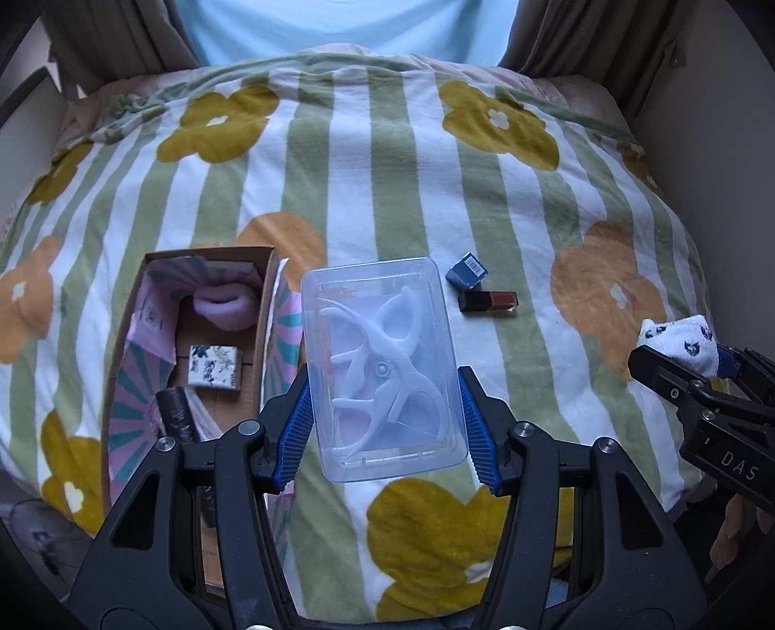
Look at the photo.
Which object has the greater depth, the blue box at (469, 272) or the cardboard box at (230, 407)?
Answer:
The blue box
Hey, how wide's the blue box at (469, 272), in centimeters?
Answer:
4.5 cm
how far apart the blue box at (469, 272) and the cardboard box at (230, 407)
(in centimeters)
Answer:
33.3 cm
